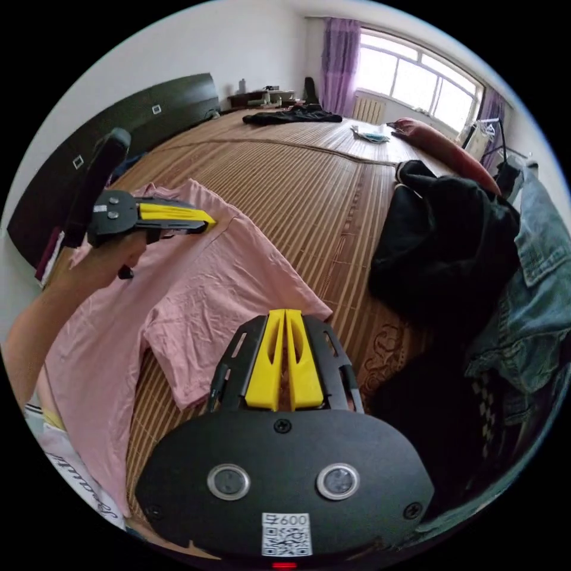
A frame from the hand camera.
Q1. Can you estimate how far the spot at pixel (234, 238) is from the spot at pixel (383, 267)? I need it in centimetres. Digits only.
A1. 27.1

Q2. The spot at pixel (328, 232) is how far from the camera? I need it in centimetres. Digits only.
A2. 30.9

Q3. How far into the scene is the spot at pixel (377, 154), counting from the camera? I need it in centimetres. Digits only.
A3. 49.0

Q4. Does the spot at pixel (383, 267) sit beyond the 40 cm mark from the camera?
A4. no

